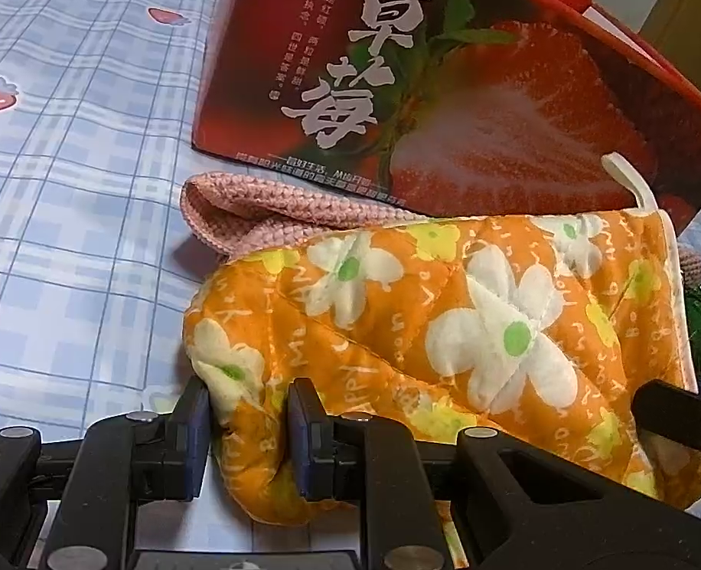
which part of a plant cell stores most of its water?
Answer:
the large central vacuole stores most of it.
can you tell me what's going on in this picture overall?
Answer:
a black gripper is reaching over a table with a blue and white checked cloth, and its jaws are around one end of an orange oven mitt with white and yellow flowers. behind the mitt there's a pink textured cloth and a red box with a big strawberry picture on it.
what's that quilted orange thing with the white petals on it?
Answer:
an oven mitt
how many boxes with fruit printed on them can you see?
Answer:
there's just one.
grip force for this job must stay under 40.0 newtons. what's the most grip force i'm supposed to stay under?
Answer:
keep it under 40.0 newtons.
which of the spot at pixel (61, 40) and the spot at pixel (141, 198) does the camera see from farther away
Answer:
spot at pixel (61, 40)
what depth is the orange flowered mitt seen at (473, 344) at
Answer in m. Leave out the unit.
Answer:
0.169
